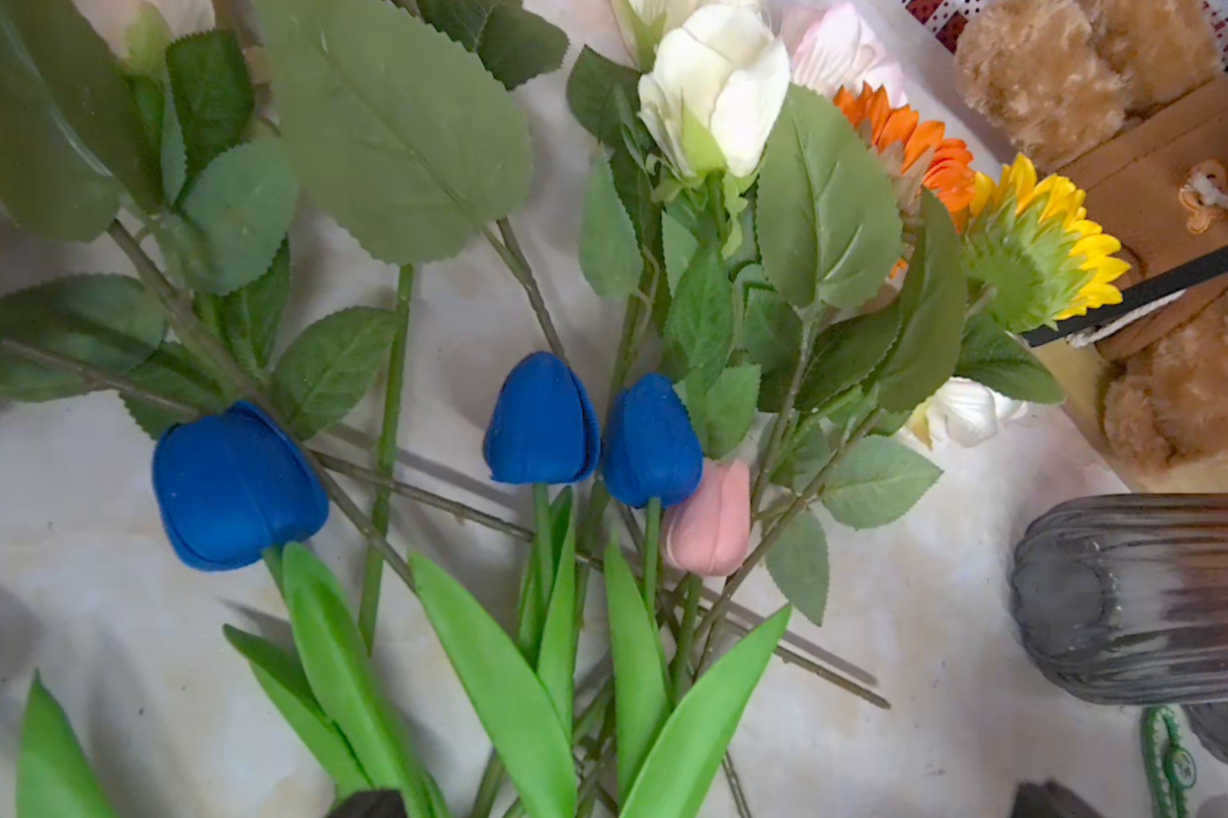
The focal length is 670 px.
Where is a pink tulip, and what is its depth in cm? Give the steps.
Position in the image: (705, 533)
Edges: (667, 518), (750, 518)
Span in pixels = 750 - 667 = 83 px
True span ≈ 3.0 cm
Depth = focal length * true span / span in pixels = 670 * 3.0 / 83 = 24.2 cm
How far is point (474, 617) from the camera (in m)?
0.199
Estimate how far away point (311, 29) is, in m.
0.192
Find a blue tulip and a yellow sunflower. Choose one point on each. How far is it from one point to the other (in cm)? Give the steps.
Blue tulip: at (237, 484), depth ≈ 17.5 cm
Yellow sunflower: at (1041, 253), depth ≈ 31.0 cm
Offset across the image ≈ 29.5 cm
Depth offset = 31.0 - 17.5 = 13.5 cm
Total distance = sqrt(offset across the image^2 + depth offset^2) = sqrt(29.5^2 + 13.5^2) = 32.4 cm
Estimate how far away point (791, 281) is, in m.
0.314
